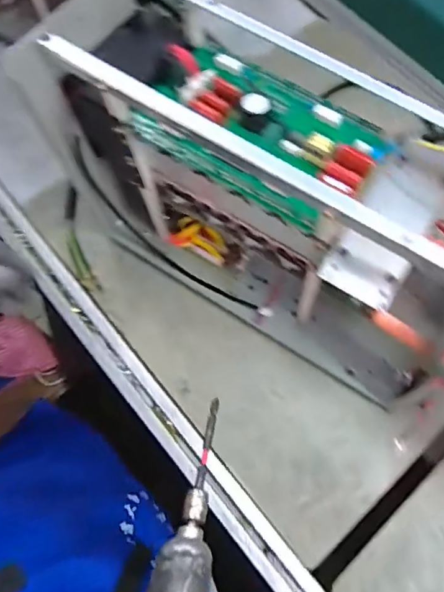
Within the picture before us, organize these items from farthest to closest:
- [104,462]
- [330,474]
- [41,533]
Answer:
[104,462] > [330,474] > [41,533]

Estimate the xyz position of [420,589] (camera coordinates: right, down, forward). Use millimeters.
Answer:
(219, 320, 538)

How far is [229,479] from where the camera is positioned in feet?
1.921

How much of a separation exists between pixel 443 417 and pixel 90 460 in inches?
19.25

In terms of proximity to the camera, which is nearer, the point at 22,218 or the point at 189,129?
the point at 189,129

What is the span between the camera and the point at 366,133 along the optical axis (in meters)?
0.441

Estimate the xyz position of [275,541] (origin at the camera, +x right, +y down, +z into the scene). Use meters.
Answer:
(0.062, 0.271, 0.565)

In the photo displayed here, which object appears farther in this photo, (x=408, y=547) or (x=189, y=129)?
(x=408, y=547)

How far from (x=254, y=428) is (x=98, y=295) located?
26.8cm

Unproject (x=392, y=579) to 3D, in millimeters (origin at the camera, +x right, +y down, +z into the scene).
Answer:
(189, 310, 545)

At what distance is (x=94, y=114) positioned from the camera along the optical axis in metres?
0.508

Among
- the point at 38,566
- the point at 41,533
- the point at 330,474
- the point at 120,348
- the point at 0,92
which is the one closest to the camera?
the point at 38,566

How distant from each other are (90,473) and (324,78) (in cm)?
66.3

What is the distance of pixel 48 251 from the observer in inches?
27.62

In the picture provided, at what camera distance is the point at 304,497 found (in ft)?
1.901

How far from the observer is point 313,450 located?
594mm

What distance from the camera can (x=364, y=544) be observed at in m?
0.559

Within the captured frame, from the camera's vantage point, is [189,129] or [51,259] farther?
[51,259]

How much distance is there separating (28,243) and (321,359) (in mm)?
434

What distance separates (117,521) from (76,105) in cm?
48.2

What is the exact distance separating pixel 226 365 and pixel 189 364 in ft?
0.154

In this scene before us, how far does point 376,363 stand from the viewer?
0.606m

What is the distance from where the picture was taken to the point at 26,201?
770mm
